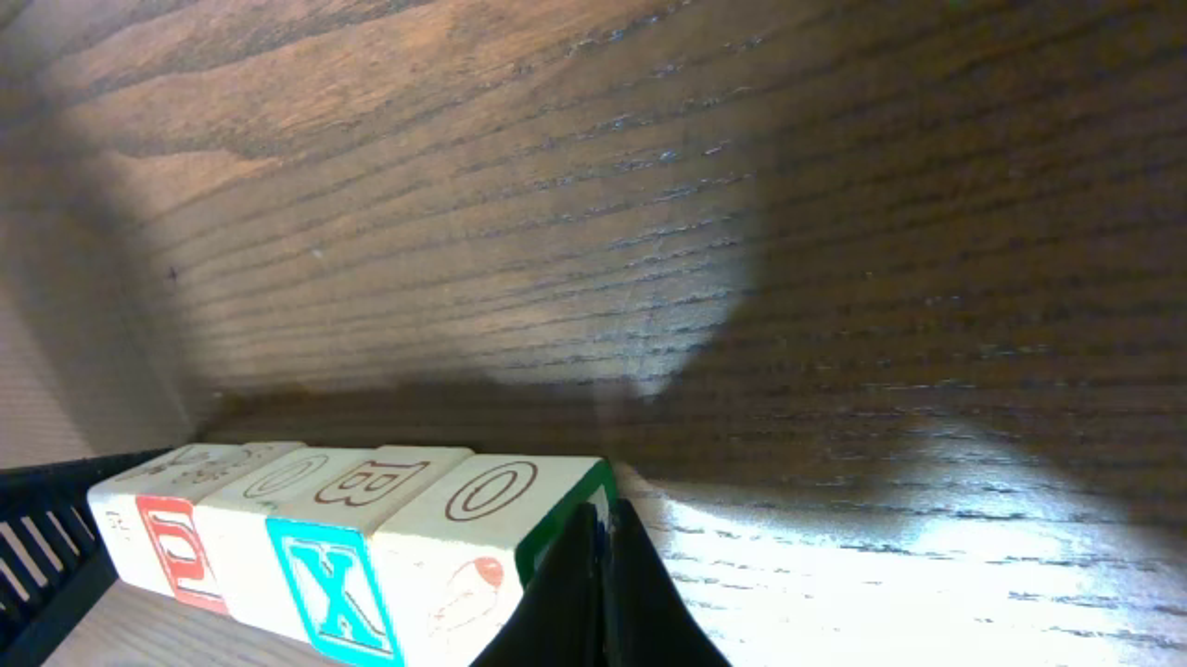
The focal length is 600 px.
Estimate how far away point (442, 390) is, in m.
0.12
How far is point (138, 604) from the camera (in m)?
0.26
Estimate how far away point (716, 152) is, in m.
0.08
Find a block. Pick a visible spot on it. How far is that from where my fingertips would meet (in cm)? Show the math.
Where the fingertips would meet: pixel (586, 551), depth ≈ 9.5 cm
Block: pixel (459, 547), depth ≈ 8.9 cm
Forward = object depth − fingertip depth = 8.9 − 9.5 = -0.6 cm
Right of the fingertips ≈ -1.9 cm
Down from the fingertips ≈ -0.3 cm
Straight-line distance = √(forward² + right² + down²) = √((-0.6)² + (-1.9)² + (-0.3)²) = 2.0 cm
